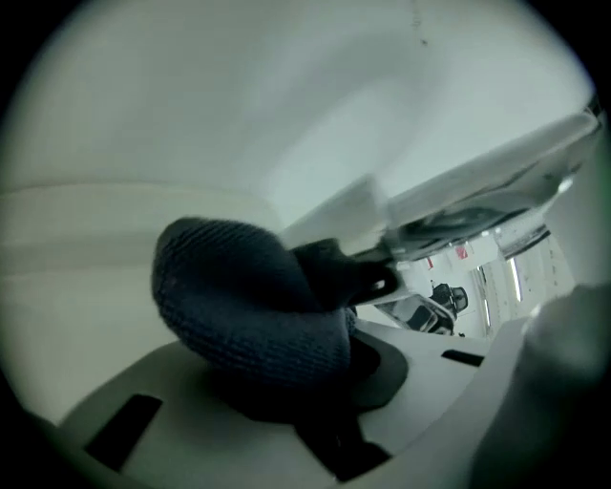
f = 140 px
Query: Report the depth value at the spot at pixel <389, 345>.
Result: about 58 millimetres
